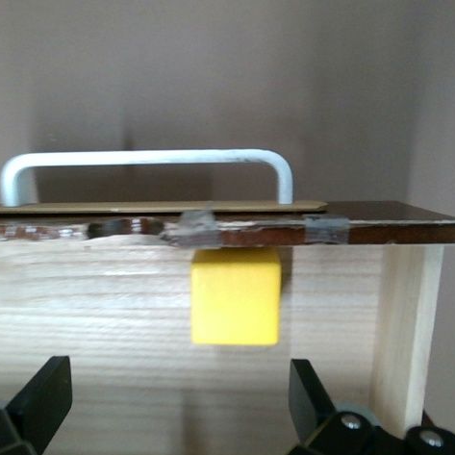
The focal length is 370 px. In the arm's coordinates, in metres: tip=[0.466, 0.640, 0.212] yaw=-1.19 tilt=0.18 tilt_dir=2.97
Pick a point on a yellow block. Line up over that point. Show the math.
Yellow block: pixel (235, 281)
Going straight down, the gripper lands at: (196, 313)
Error right in the image ≈ 0.022 m
Error up in the image ≈ 0.019 m
Image right, in the arm's axes = (cos(yaw), sin(yaw)) = (cos(-1.19), sin(-1.19)) = (0.372, -0.928)
Image up, in the arm's axes = (-sin(yaw), cos(yaw)) = (0.928, 0.372)
Move = error right × image right + error up × image up = 0.022 × (0.372, -0.928) + 0.019 × (0.928, 0.372) = (0.026, -0.013) m
New position = tip + move = (0.466, 0.640) + (0.026, -0.013) = (0.492, 0.627) m
Length of the move = √(0.026² + (-0.013)²) = 0.029 m
Lined up before moving (within 0.02 m)? 0.029 ≥ 0.02, so no
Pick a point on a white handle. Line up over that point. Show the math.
White handle: pixel (12, 178)
Going straight down, the gripper lands at: (196, 313)
Error right in the image ≈ -0.109 m
Error up in the image ≈ 0.076 m
Image right, in the arm's axes = (cos(yaw), sin(yaw)) = (cos(-1.19), sin(-1.19)) = (0.372, -0.928)
Image up, in the arm's axes = (-sin(yaw), cos(yaw)) = (0.928, 0.372)
Move = error right × image right + error up × image up = -0.109 × (0.372, -0.928) + 0.076 × (0.928, 0.372) = (0.030, 0.129) m
New position = tip + move = (0.466, 0.640) + (0.030, 0.129) = (0.496, 0.769) m
Length of the move = √(0.030² + 0.129²) = 0.132 m
Lined up before moving (within 0.02 m)? 0.132 ≥ 0.02, so no
